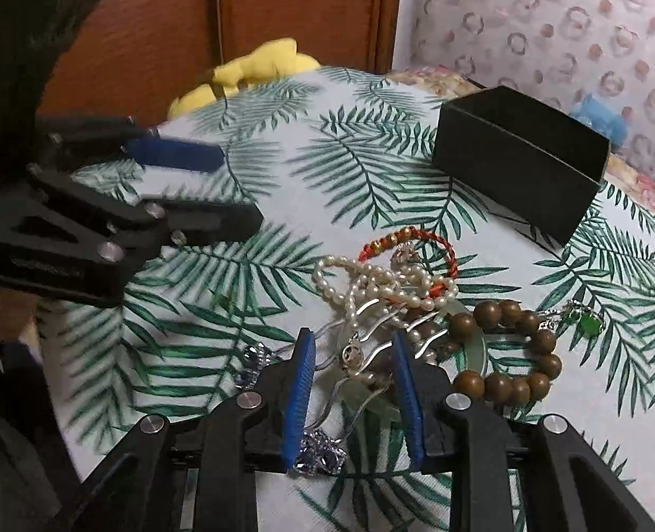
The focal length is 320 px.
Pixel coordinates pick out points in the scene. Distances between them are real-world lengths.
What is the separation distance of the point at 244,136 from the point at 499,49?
2.045 meters

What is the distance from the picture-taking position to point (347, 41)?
1.062 m

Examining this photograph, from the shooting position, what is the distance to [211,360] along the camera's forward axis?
145 mm

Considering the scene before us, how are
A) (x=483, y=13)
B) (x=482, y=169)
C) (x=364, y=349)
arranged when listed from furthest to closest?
(x=483, y=13)
(x=482, y=169)
(x=364, y=349)

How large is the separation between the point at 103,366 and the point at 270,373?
117mm

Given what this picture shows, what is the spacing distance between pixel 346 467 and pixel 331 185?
18.1 centimetres

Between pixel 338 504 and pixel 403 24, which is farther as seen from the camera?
pixel 403 24

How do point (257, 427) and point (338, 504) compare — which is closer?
point (257, 427)

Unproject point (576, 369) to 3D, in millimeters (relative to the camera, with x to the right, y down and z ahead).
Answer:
(132, 57, 129)

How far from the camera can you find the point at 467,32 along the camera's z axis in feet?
5.079

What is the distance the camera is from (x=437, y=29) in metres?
1.675

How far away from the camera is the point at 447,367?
0.455 ft

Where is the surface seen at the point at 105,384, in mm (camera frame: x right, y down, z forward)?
(-118, 62, 132)

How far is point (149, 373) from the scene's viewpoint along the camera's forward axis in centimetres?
13.9

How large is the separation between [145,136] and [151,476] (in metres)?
0.166

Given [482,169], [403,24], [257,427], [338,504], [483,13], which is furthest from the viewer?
[403,24]

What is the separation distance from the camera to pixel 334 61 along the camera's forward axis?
3.569 feet

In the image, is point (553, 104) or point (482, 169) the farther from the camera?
point (553, 104)

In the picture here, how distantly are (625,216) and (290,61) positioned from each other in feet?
2.250

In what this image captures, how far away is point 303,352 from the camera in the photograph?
0.331 feet

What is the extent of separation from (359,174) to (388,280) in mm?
108

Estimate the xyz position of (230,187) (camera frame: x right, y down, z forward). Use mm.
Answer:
(-73, -58, 232)

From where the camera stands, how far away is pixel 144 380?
5.36 inches
